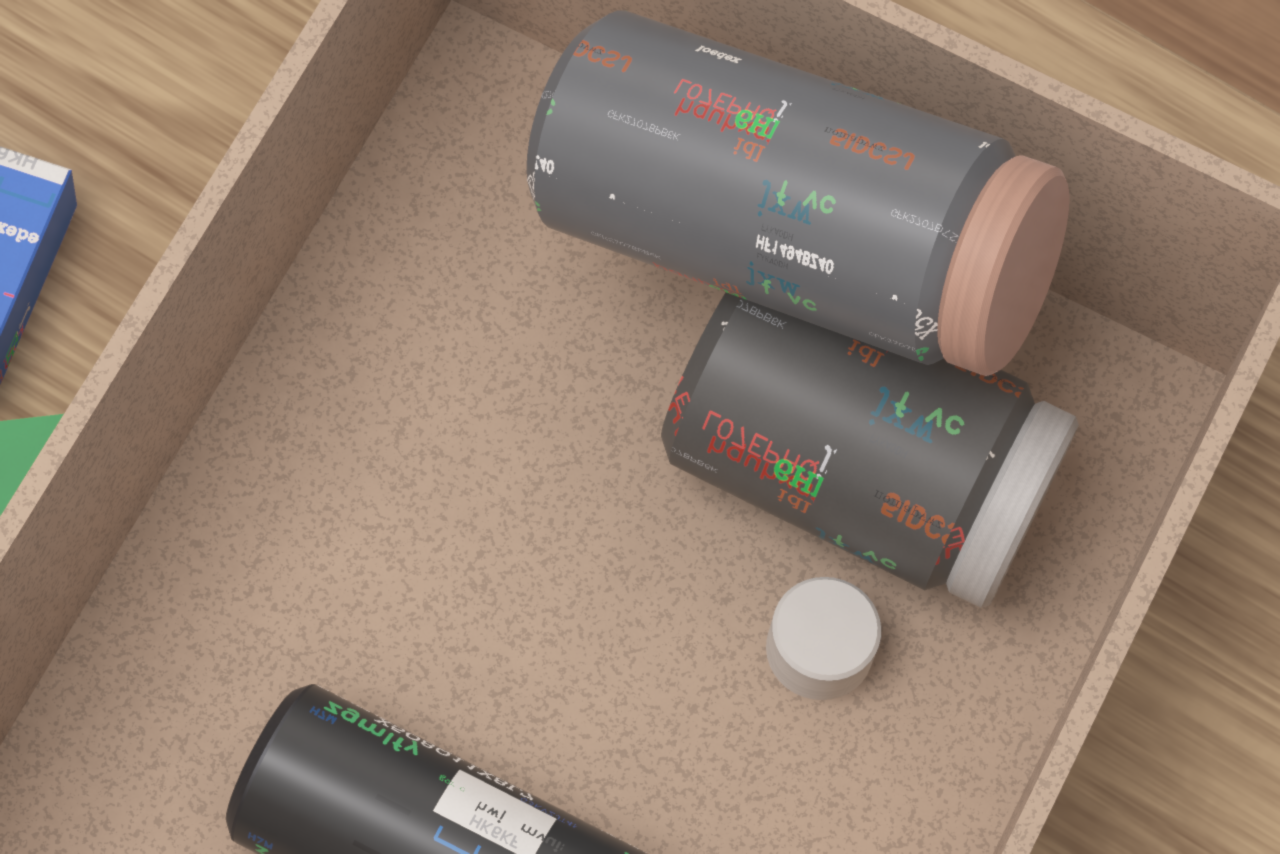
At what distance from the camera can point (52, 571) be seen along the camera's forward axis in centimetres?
113.8

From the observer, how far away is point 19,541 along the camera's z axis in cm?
108.6

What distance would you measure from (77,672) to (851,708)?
9.50 inches

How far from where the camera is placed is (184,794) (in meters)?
1.177

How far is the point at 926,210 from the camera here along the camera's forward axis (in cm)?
110.6

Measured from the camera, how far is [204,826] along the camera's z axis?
3.849 ft

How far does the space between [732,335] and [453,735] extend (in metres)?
0.152

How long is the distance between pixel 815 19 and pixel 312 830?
29.2 centimetres

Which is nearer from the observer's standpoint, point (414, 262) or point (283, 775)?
point (283, 775)

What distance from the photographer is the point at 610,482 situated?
1.225 meters

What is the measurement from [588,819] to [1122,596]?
0.178 metres

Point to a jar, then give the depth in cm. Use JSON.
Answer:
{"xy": [797, 192], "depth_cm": 111.9}

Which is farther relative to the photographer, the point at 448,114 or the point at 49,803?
the point at 448,114

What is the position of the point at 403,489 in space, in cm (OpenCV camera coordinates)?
(-7.5, 2.0, 121.9)

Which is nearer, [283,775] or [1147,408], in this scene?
[283,775]

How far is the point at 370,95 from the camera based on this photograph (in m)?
1.239

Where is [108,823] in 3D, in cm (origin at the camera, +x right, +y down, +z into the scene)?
(-16.2, 12.1, 117.2)

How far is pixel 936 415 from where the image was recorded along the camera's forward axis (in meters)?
1.163
